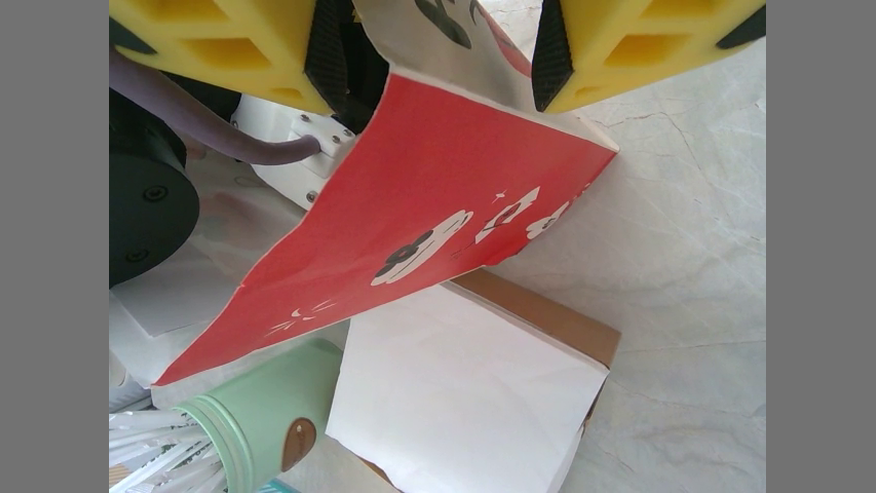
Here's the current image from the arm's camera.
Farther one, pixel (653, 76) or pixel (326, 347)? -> Pixel (326, 347)
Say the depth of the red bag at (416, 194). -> 10.0cm
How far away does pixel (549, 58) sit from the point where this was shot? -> 8.1cm
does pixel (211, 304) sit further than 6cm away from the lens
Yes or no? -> Yes
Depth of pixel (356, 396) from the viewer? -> 36.2cm
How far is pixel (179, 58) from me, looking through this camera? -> 6.3cm
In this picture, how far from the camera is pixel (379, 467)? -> 36.6cm
